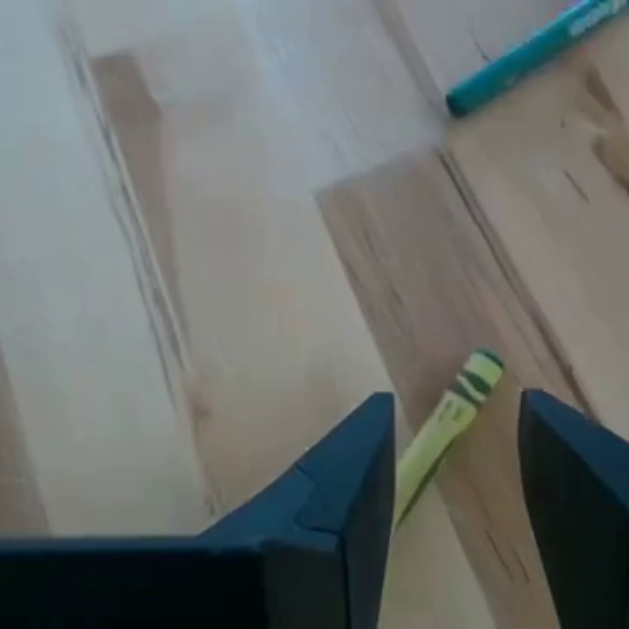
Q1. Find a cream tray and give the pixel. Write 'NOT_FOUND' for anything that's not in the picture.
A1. NOT_FOUND

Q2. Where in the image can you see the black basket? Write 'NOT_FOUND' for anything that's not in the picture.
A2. NOT_FOUND

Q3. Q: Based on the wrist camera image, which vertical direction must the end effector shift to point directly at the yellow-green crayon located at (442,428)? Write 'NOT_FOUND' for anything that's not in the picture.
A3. down

